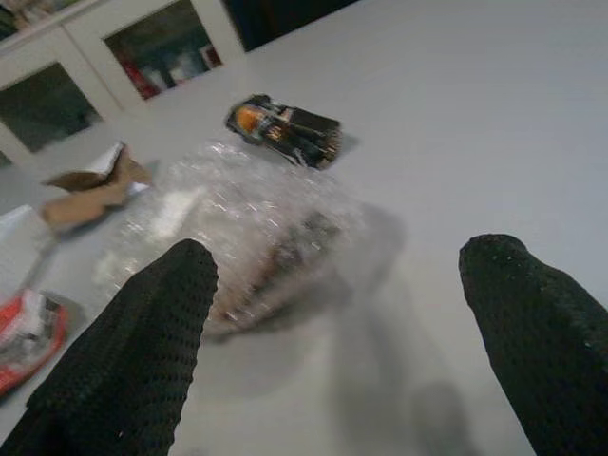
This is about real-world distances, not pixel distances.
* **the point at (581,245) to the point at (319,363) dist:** 10.1 cm.
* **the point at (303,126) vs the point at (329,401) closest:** The point at (329,401).
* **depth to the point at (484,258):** 8.8 cm.
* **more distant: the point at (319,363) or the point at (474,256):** The point at (319,363).
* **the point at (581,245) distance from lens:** 13.5 cm.
